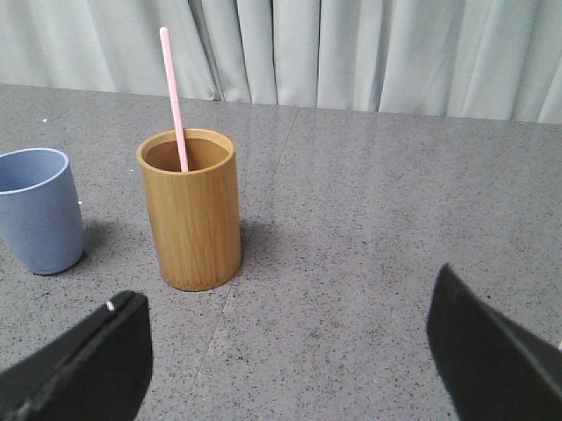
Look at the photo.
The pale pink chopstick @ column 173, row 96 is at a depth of 371 millimeters.
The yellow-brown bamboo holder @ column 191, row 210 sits 351 millimeters from the camera.
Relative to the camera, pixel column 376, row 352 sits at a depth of 352 millimeters.
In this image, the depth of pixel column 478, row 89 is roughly 704 millimeters.
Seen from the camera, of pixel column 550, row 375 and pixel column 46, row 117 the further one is pixel column 46, row 117.
